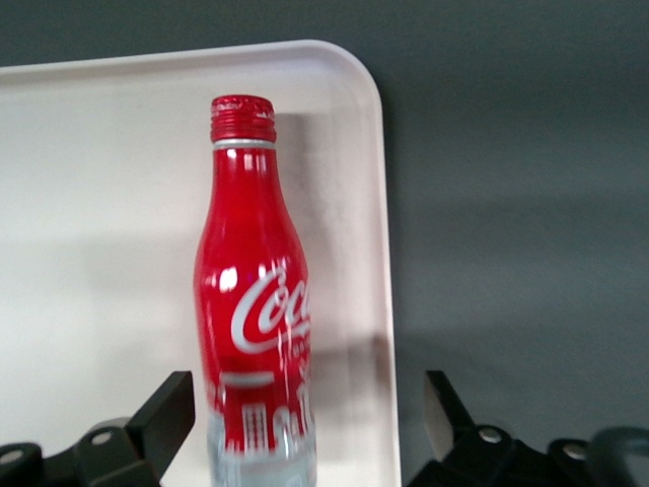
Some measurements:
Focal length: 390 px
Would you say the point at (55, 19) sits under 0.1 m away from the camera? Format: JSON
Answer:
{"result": false}
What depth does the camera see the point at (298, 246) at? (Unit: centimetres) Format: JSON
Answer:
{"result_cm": 17.4}
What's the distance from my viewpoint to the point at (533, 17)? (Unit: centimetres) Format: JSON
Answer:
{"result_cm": 18.4}
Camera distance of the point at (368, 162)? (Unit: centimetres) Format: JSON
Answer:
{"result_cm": 19.4}
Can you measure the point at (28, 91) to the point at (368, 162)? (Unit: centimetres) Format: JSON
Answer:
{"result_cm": 17.5}
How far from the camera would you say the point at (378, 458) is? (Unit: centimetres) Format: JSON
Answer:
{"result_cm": 21.3}
